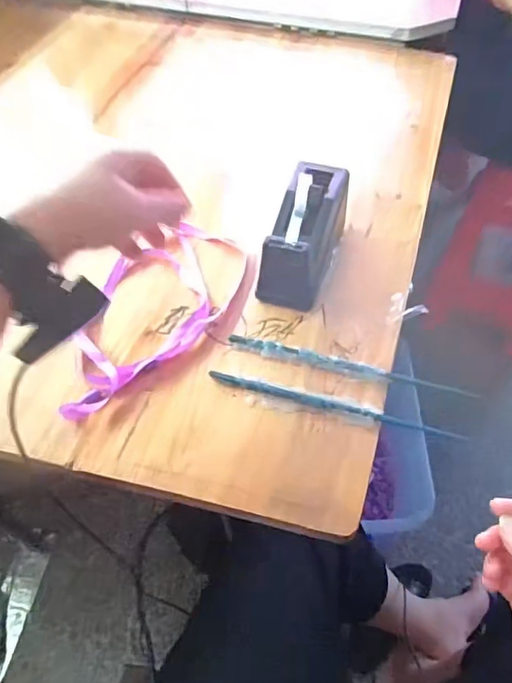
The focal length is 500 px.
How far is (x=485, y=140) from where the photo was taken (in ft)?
3.913

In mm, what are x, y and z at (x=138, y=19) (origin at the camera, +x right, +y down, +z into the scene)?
(-197, -539, 1050)

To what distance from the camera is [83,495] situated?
111.8 centimetres

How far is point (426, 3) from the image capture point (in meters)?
1.035

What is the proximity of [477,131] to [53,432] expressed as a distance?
3.715ft

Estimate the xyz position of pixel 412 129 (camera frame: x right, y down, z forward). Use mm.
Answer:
(217, -274, 744)

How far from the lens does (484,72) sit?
1.137m

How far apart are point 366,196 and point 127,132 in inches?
14.98

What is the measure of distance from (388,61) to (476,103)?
39.9 centimetres

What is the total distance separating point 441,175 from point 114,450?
3.645 feet

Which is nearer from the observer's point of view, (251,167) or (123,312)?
(123,312)

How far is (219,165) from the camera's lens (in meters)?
0.746

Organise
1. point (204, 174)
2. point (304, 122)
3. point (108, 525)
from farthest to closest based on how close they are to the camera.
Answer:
point (108, 525)
point (304, 122)
point (204, 174)

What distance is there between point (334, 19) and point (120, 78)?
0.399 metres

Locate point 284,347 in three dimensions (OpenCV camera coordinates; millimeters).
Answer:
(29, 11, 480)

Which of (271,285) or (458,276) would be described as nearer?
(271,285)

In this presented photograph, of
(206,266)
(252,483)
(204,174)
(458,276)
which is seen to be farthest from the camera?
(458,276)

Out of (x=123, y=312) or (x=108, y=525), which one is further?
(x=108, y=525)

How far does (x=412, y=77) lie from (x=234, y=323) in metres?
0.563

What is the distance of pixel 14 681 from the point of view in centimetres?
89.8

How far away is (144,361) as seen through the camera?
0.478 metres

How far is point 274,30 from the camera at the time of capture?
3.233 ft

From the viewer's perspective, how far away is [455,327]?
4.412 ft
